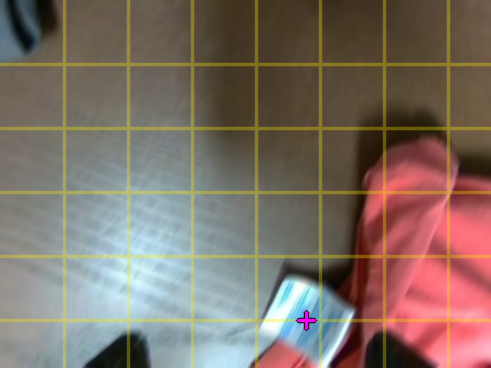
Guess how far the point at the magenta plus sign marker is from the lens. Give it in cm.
20.1 centimeters
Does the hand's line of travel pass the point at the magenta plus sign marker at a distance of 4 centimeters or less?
nope
